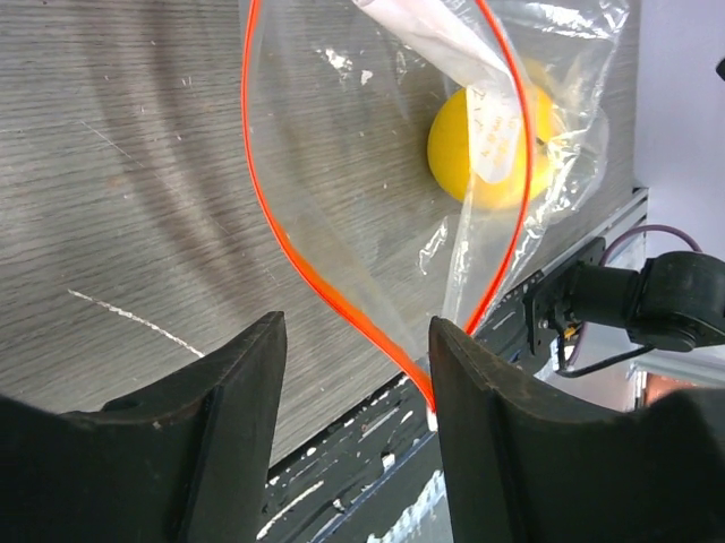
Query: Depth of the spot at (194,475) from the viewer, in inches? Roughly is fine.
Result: 3
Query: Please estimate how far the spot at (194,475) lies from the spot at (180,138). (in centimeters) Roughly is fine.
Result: 15
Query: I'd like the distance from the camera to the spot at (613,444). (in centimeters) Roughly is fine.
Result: 5
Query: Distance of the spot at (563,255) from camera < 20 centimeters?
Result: no
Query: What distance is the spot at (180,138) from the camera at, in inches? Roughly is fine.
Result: 7
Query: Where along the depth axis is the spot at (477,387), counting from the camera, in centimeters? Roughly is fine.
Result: 9
